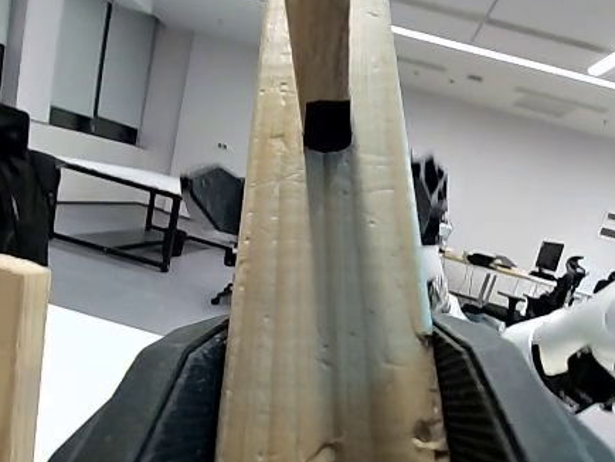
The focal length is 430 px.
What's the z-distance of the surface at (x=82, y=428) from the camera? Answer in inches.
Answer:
I'd estimate 2.3 in.
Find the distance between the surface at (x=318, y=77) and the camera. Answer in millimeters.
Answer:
Somewhere near 95 mm.
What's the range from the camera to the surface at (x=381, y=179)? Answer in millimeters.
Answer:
Its depth is about 101 mm.
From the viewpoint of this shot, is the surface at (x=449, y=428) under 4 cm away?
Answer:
no
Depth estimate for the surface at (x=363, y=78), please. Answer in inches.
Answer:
It's 4.6 in away.
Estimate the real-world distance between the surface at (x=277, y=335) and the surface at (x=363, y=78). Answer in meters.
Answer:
Around 0.072 m, point to point.
